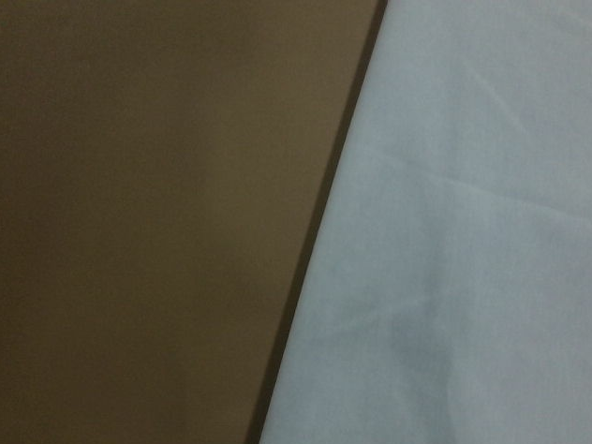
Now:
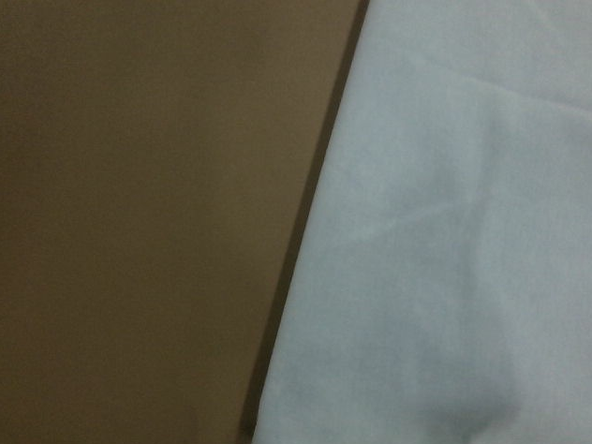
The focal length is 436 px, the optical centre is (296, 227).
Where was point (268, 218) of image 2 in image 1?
[259, 312]
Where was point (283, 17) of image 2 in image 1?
[273, 122]
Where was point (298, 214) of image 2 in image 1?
[287, 308]
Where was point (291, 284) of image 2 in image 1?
[280, 373]
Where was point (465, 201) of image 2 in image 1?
[441, 295]
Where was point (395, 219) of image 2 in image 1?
[377, 312]
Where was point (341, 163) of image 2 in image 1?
[327, 259]
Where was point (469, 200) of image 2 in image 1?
[445, 294]
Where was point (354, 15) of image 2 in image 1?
[339, 120]
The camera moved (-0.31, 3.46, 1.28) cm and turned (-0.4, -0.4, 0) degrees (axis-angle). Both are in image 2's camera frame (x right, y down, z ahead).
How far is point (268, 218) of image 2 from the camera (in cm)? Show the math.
Match in image 1: (259, 312)
Lens distortion: small
Without the rotation = (259, 312) rotated by (0.4, 0.4, 0) degrees = (262, 309)
Disparity in y = 309 - 218 = 91 px
Pixels from centre = 309 - 227 = 82 px
Depth = (focal length * move down - pixels from centre * move ahead) / disparity = (436 * 3.46 - 82 * 1.28) / 91 = (1508.56 - 104.96) / 91 = 1403.6 / 91 = 15.4 cm
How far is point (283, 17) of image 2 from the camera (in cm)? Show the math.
Match in image 1: (273, 122)
Lens distortion: small
Without the rotation = (273, 122) rotated by (0.4, 0.4, 0) degrees = (276, 119)
Disparity in y = 119 - 17 = 102 px
Pixels from centre = 119 - 227 = -108 px
Depth = (focal length * move down - pixels from centre * move ahead) / disparity = (436 * 3.46 - (-108) * 1.28) / 102 = (1508.56 - (-138.24)) / 102 = 1646.8 / 102 = 16.1 cm
